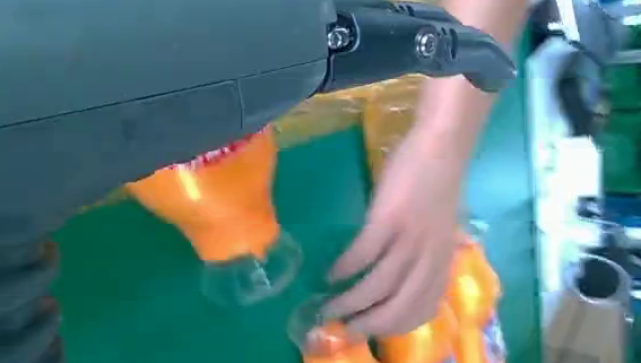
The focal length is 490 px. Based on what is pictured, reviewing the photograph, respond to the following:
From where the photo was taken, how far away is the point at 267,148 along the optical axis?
0.28m

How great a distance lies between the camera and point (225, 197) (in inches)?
10.11

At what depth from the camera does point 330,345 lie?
0.34 meters

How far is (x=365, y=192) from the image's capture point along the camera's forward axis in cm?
44.9

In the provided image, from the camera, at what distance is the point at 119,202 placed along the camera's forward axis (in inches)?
11.30

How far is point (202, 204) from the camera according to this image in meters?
0.25

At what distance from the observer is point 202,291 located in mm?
324

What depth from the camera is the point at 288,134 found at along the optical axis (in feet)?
1.24
